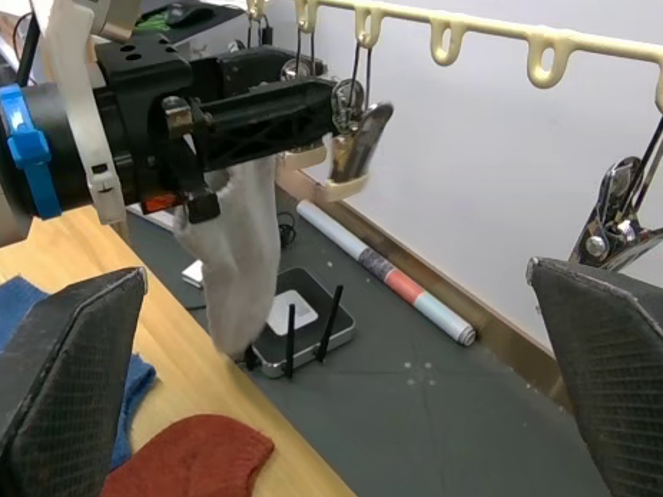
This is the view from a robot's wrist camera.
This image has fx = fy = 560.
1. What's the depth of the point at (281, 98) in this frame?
8.3 in
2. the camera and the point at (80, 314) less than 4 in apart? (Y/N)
Y
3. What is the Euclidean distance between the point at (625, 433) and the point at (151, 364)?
13.1 in
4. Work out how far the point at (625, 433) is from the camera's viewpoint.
3.2 in
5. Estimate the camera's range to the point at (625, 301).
3.2 in
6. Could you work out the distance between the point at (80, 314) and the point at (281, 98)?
6.0 in
